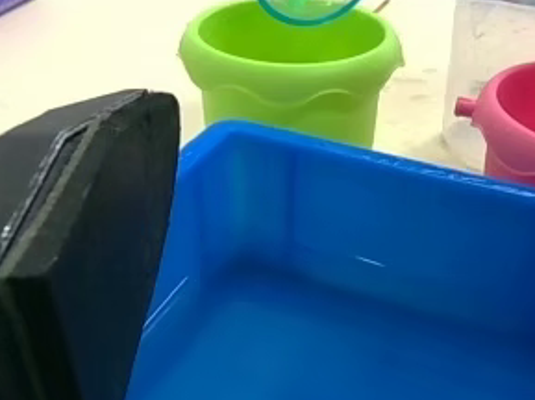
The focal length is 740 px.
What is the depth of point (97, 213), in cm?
6.8
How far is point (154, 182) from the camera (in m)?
0.089
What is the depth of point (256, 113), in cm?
36.7
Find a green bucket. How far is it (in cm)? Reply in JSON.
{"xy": [313, 80], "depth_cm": 36.1}
